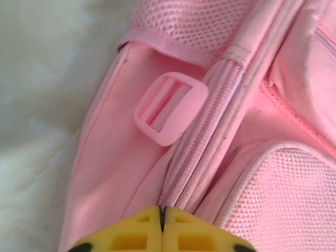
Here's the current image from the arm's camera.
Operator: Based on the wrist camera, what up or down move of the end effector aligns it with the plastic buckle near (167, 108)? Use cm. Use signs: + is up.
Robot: 3.9
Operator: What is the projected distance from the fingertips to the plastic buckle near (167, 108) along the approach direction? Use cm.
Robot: 2.8
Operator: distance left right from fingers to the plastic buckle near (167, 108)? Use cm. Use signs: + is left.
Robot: -0.2
